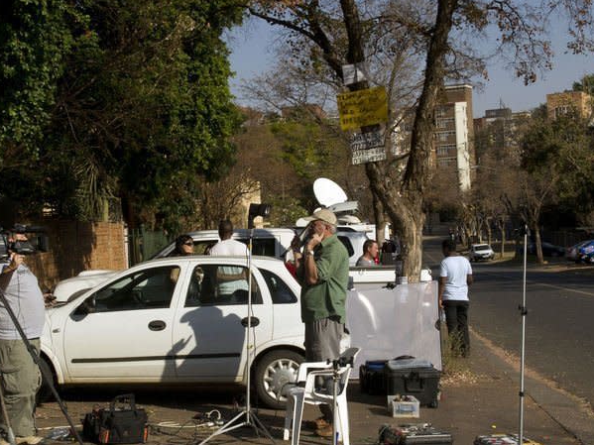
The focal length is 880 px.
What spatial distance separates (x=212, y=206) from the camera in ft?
123

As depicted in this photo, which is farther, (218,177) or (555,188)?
(555,188)

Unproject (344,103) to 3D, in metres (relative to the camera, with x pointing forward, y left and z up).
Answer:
(11.35, -0.61, 1.53)

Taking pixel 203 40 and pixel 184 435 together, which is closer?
pixel 184 435

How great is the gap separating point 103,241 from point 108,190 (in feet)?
6.02

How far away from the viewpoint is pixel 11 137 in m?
12.7

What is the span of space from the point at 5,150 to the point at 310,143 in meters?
22.5

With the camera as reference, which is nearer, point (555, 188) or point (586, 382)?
point (586, 382)

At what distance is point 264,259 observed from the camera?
9917mm

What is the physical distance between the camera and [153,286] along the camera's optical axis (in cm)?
969

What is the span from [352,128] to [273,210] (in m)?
39.4

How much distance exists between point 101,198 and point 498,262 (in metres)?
41.3

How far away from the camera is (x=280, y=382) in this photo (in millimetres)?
9215

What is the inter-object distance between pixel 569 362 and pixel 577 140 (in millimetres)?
42243

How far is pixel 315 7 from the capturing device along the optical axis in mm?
12178

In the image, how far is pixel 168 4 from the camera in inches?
577

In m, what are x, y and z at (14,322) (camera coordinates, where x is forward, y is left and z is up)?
(6.94, 2.24, -0.79)

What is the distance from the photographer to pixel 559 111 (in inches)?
2492

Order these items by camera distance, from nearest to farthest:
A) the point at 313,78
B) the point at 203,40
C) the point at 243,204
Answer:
the point at 203,40
the point at 313,78
the point at 243,204

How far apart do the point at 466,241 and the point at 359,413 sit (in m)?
64.9

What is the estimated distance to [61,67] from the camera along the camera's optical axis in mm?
13048

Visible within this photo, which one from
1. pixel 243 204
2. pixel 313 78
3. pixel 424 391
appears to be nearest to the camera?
pixel 424 391

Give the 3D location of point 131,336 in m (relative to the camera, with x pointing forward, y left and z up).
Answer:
(9.33, 1.76, -1.21)
